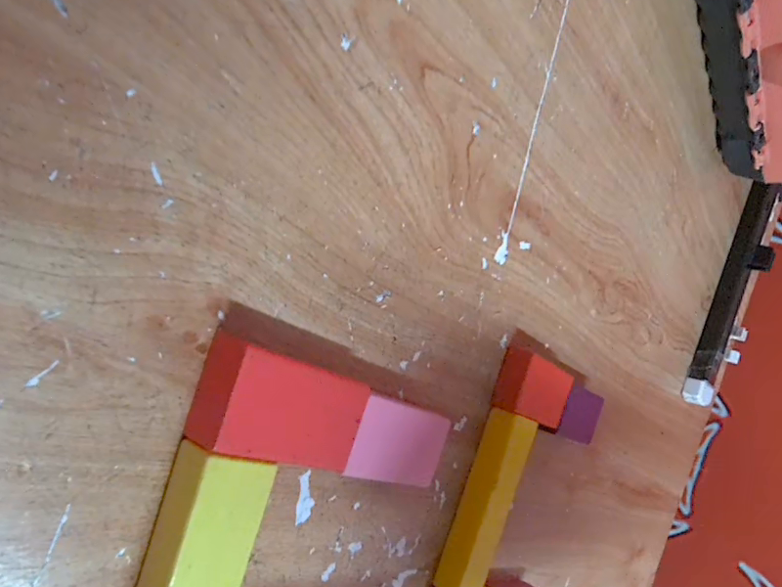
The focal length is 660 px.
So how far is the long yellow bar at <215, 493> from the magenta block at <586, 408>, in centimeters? approximately 26.9cm
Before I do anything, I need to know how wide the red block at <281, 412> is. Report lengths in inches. approximately 1.2in
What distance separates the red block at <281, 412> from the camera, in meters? approximately 0.195m
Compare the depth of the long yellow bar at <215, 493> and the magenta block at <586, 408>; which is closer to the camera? the long yellow bar
